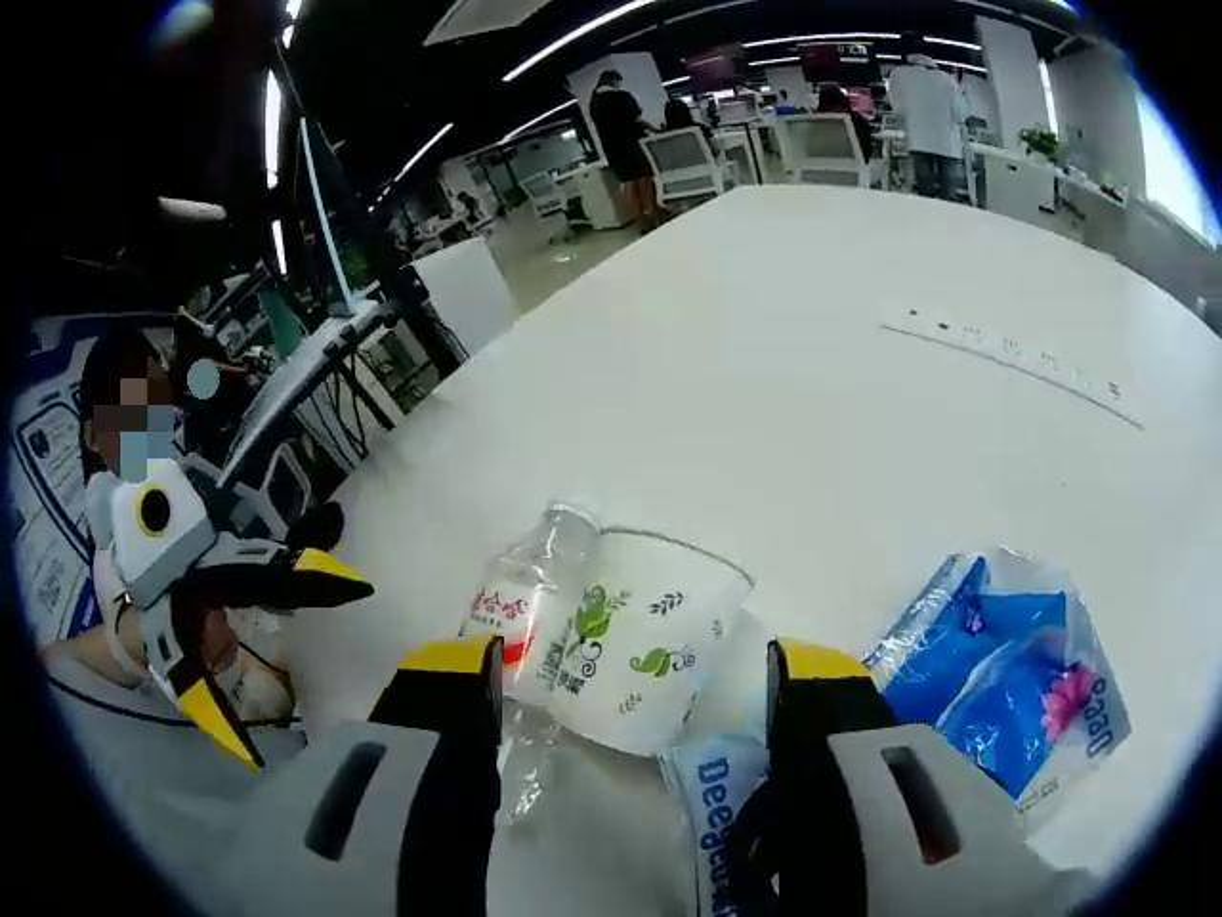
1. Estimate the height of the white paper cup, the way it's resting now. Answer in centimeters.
Roughly 6.4 centimeters
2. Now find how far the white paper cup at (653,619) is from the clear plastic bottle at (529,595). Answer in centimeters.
Roughly 5.9 centimeters
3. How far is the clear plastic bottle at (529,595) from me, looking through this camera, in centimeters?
Roughly 16.2 centimeters
